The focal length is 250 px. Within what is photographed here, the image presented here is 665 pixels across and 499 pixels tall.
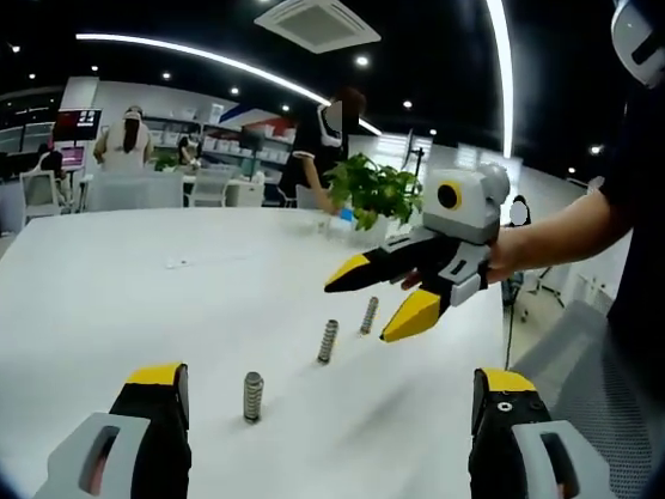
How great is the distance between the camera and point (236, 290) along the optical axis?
41.2 centimetres

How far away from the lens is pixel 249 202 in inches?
125.45

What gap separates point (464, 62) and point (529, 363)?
350.2 cm

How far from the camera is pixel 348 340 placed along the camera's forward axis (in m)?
0.34

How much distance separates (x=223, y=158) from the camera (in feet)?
15.00

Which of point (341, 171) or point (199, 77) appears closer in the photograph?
point (341, 171)

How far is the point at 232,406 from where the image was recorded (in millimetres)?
190

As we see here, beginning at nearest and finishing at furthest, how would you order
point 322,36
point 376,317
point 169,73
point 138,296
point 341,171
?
1. point 138,296
2. point 376,317
3. point 341,171
4. point 322,36
5. point 169,73

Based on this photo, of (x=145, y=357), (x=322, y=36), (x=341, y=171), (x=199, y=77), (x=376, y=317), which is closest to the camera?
(x=145, y=357)

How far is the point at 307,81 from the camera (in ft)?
13.07

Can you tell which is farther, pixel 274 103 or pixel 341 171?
pixel 274 103

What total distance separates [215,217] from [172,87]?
4.64 meters

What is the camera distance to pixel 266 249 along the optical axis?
2.159 ft

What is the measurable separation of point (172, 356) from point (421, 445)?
0.28 m

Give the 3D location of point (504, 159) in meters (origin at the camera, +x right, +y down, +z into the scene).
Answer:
(3.375, -1.789, 3.932)

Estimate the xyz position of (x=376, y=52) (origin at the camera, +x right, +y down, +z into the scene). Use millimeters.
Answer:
(586, -2736, 2683)

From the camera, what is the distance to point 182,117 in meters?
3.77

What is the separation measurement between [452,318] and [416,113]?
4.75 m

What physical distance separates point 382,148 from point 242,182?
10.913ft

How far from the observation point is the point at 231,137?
4606 millimetres

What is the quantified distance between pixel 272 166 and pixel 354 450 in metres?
5.52

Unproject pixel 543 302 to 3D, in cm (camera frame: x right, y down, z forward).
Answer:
(388.0, 95.8, 338.2)

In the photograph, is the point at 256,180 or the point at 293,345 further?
the point at 256,180
